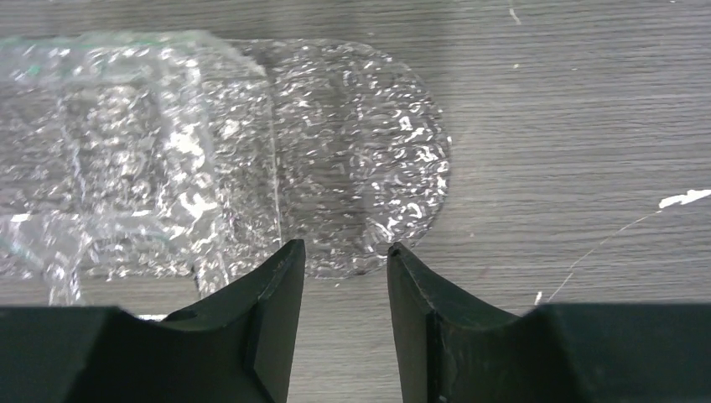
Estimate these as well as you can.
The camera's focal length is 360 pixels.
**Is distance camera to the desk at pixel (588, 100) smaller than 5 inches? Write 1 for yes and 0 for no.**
0

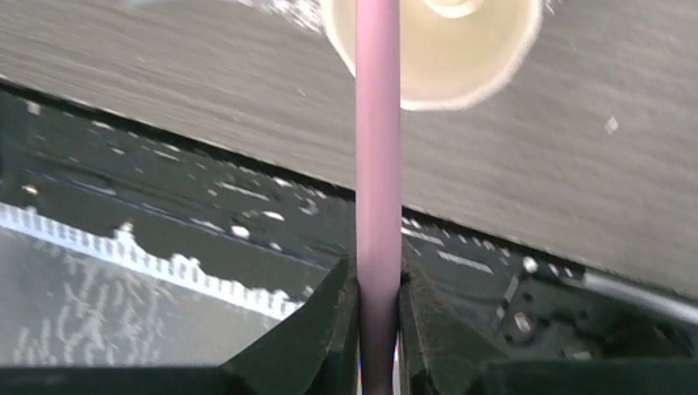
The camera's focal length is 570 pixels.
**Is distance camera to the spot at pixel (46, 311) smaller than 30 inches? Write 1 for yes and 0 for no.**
1

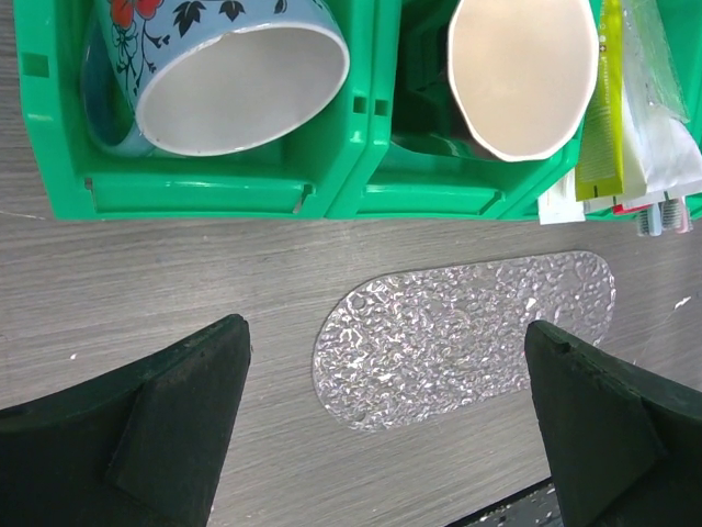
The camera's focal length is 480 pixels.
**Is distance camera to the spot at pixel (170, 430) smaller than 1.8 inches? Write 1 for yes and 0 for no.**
0

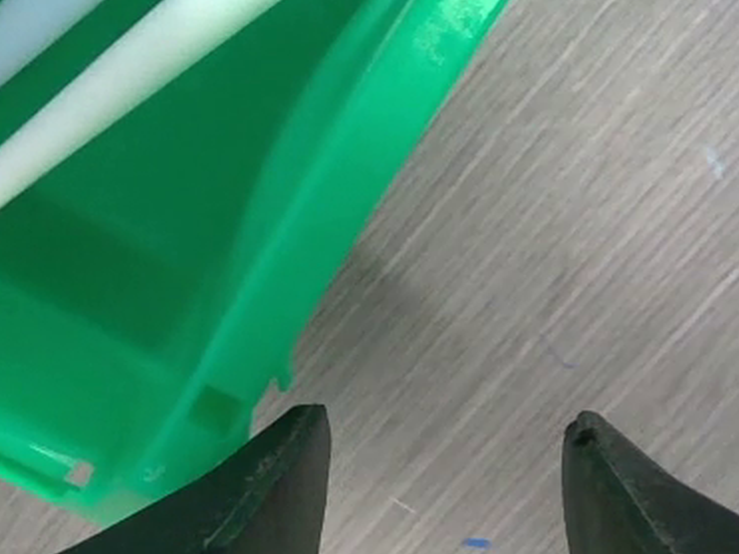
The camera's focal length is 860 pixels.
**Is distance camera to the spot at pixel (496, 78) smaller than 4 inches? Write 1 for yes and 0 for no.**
0

